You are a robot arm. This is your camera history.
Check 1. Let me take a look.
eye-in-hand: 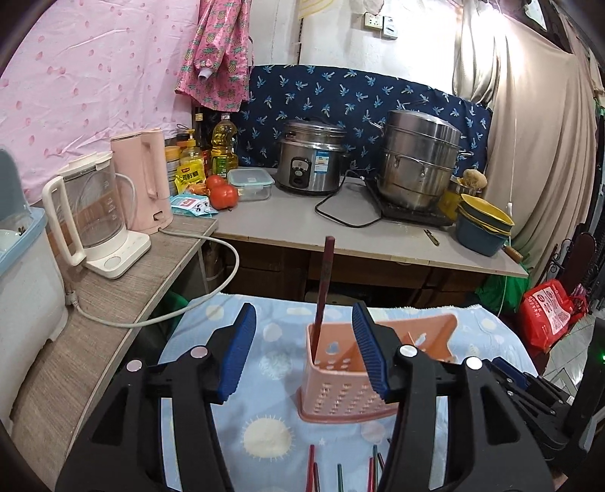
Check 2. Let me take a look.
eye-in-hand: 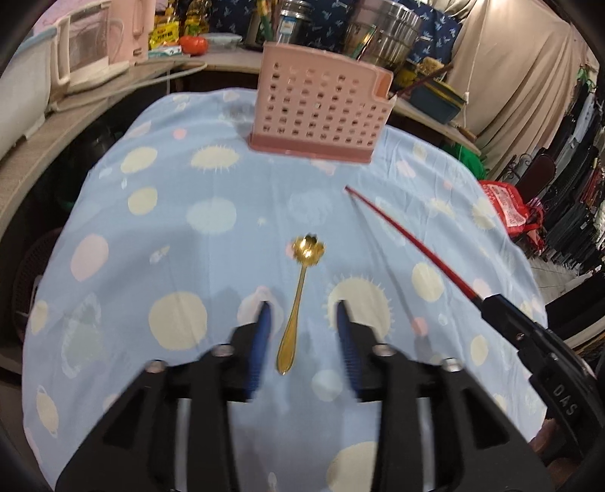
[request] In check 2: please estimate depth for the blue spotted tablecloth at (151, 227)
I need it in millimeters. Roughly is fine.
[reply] 182 millimetres.
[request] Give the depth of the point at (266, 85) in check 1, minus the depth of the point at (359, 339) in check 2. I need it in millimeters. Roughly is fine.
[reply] 762 millimetres.
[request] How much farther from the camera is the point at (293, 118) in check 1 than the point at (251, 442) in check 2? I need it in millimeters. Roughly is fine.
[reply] 824 millimetres.
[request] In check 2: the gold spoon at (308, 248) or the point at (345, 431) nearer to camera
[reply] The point at (345, 431).
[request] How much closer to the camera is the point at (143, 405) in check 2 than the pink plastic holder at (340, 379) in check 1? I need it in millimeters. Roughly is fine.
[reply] 136 millimetres.
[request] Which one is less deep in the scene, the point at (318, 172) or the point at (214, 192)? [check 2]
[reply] The point at (214, 192).
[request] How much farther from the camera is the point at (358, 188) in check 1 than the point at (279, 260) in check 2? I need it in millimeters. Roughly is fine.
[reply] 797 millimetres.
